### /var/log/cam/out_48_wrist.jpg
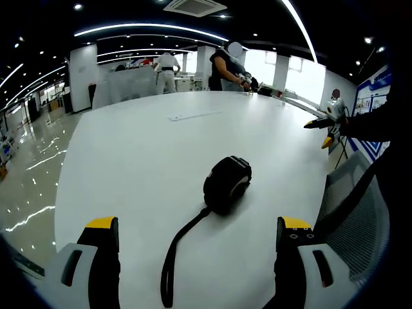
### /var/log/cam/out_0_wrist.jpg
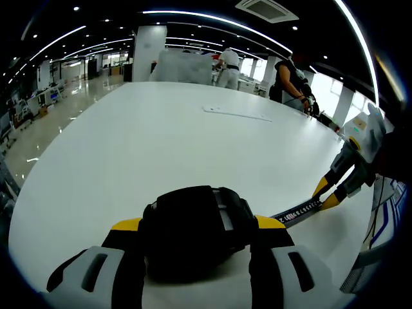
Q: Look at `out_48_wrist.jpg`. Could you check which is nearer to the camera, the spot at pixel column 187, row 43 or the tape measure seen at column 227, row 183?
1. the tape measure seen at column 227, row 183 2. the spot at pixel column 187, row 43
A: 1
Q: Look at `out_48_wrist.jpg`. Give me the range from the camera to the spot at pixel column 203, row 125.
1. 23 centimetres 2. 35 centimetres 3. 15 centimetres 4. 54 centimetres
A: 4
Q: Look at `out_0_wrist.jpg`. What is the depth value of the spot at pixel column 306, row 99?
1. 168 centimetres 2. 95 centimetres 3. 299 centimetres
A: 2
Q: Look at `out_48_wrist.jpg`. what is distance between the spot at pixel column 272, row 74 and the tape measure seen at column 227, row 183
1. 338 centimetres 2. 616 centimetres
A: 2
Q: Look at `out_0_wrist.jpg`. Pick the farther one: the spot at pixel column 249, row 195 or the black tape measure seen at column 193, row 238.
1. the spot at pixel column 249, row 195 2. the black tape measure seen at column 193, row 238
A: 1
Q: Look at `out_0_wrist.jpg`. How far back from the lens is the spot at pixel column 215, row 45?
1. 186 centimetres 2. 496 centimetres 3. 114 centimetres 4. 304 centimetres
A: 2
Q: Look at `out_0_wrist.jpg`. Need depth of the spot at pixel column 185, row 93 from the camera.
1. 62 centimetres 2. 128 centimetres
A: 1
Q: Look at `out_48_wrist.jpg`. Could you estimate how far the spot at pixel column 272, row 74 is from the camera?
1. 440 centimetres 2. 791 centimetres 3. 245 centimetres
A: 1
